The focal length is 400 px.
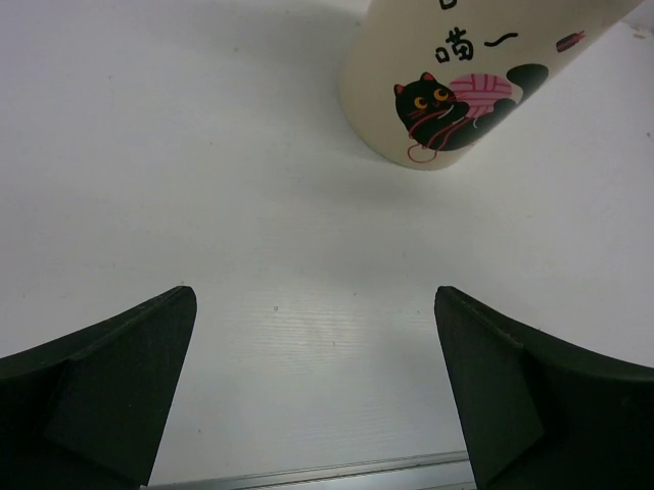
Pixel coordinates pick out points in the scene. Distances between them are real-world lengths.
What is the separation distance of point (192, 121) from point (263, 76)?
104 millimetres

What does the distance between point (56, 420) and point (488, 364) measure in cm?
9.9

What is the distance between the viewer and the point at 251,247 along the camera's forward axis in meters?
0.404

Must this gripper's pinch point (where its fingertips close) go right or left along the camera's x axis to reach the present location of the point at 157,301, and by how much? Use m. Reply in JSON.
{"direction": "left", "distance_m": 0.048}

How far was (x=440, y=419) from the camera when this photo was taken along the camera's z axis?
0.412m

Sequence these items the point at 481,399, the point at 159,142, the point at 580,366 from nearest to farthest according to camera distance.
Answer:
the point at 580,366
the point at 481,399
the point at 159,142

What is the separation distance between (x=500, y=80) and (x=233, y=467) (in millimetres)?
413

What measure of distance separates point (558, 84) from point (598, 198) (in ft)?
0.633

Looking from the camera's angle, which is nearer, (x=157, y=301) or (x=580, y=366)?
(x=580, y=366)

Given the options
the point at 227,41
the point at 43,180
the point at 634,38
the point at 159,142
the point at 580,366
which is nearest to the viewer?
the point at 580,366

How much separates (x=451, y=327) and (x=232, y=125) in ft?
1.227

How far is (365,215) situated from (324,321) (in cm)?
12.9

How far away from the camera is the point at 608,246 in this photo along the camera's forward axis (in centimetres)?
55.0

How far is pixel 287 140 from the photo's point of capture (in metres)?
0.450

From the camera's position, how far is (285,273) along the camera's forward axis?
1.337ft

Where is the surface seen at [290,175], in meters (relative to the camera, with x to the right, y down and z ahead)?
(-0.043, -0.083, 0.439)

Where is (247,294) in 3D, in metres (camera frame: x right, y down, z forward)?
(-0.080, 0.043, 0.390)

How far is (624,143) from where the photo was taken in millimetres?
624

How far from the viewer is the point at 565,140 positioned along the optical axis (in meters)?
0.585

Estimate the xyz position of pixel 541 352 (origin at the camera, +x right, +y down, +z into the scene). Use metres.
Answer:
(0.044, 0.022, 0.083)

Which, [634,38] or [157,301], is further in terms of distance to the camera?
[634,38]

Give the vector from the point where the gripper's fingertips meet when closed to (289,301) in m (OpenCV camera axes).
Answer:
(-0.034, 0.035, 0.251)

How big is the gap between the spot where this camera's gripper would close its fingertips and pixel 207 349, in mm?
253

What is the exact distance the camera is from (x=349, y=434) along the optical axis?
15.04 inches

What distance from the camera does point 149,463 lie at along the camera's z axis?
11.5cm

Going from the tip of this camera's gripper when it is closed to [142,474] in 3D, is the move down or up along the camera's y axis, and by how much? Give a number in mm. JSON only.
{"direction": "down", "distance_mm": 46}

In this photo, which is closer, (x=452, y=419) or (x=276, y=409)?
(x=276, y=409)
